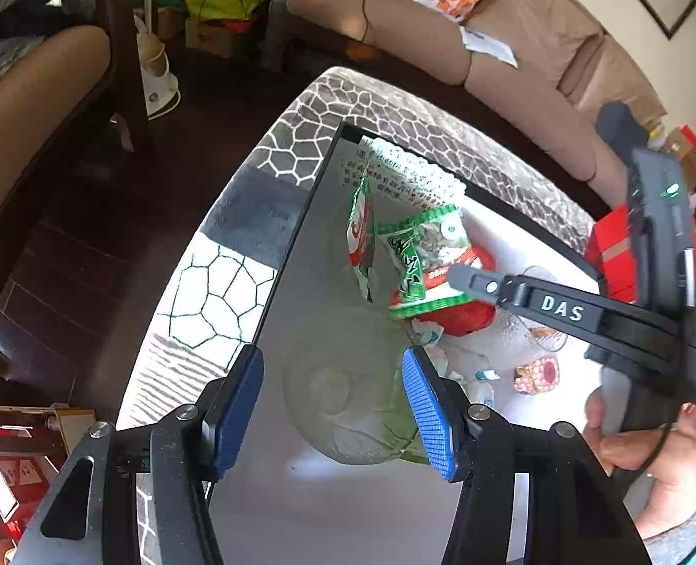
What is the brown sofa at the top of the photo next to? It is next to the table with the patterned cover.
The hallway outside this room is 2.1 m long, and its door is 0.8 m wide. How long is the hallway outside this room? 2.1 m
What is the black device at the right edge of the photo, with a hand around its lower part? A hand-held gripper labelled DAS
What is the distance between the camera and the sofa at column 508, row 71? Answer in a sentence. The picture puts the sofa at column 508, row 71 at a depth of 0.759 m.
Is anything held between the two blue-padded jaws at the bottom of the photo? No, the blue-padded jaws are open and not gripping anything.
